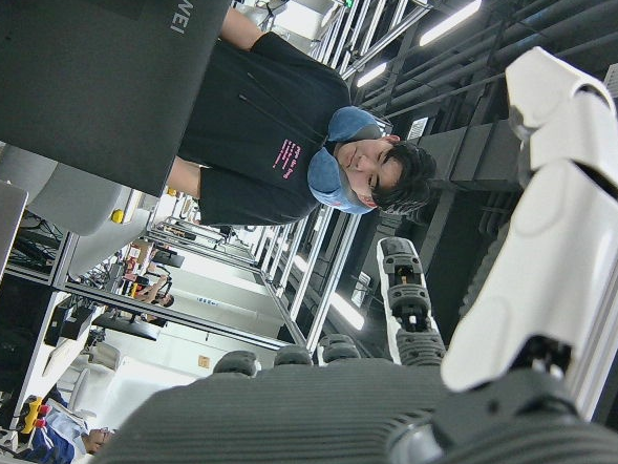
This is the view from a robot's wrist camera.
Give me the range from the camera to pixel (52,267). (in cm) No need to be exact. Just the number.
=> 206
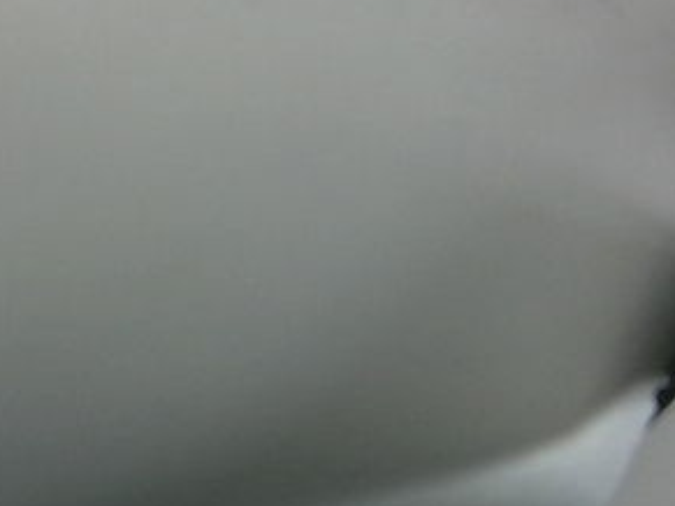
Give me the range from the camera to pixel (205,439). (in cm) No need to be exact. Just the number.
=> 9
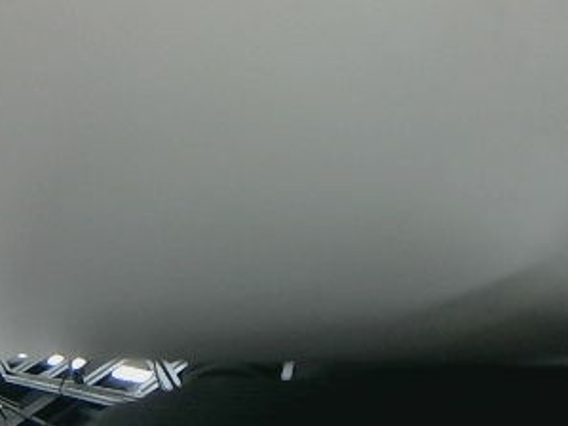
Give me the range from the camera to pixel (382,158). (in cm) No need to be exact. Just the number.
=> 9
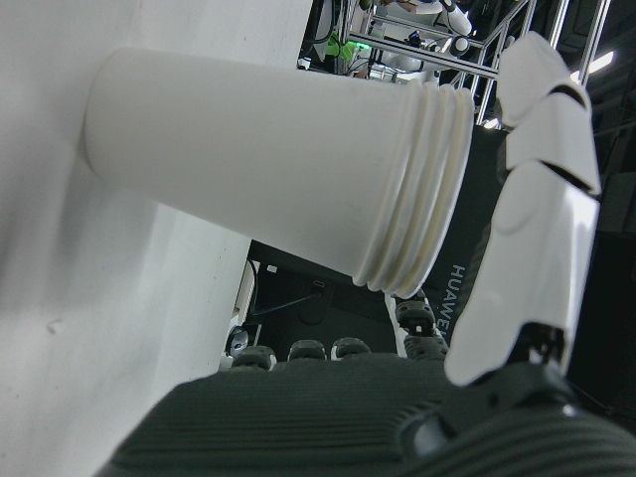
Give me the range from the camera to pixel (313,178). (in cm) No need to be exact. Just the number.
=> 14
